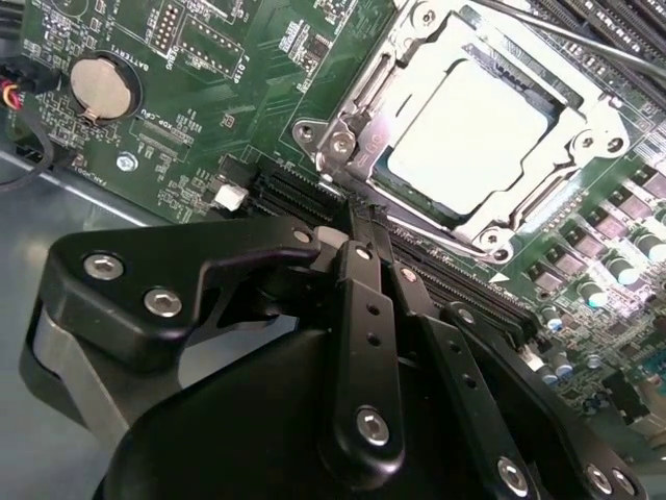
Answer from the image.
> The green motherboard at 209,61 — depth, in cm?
13.6 centimetres
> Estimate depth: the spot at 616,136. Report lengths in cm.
14.2 centimetres
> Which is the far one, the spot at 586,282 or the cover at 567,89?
The spot at 586,282
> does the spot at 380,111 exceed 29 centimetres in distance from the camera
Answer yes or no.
No
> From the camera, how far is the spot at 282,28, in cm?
13.0 centimetres
